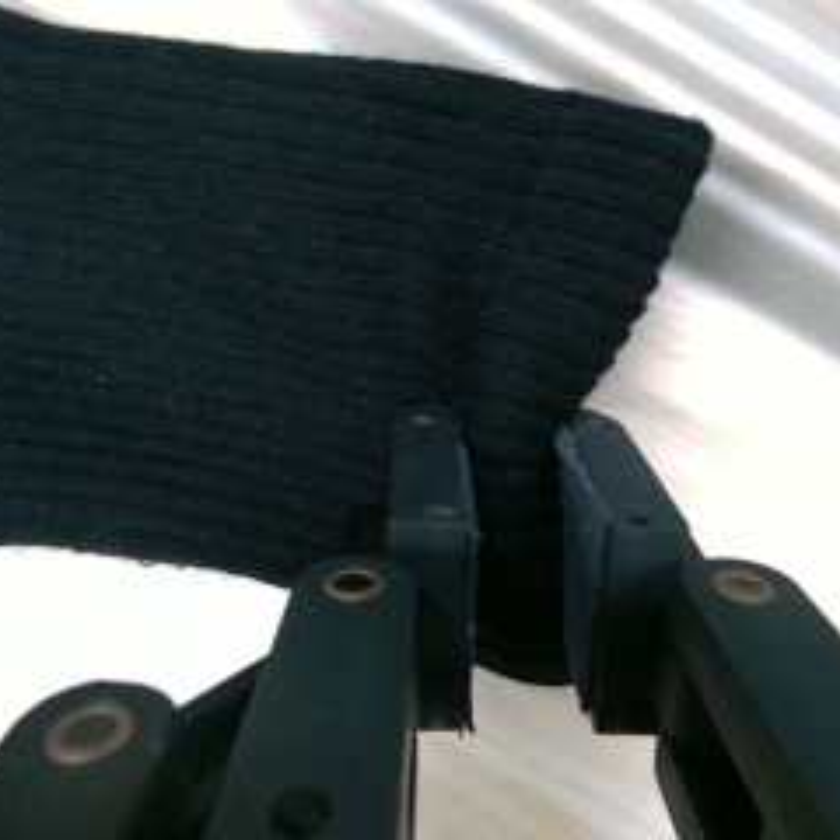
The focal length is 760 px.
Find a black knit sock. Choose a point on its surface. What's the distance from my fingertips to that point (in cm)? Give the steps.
Where the fingertips would meet: pixel (496, 463), depth ≈ 11.2 cm
Black knit sock: pixel (106, 267), depth ≈ 10.0 cm
Forward = object depth − fingertip depth = 10.0 − 11.2 = -1.2 cm
Right of the fingertips ≈ -5.2 cm
Down from the fingertips ≈ -2.6 cm
Total distance = √(forward² + right² + down²) = √((-1.2)² + (-5.2)² + (-2.6)²) = 5.9 cm
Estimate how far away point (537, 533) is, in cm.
9.3
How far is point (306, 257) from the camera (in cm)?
9.7
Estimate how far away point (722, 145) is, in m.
0.111
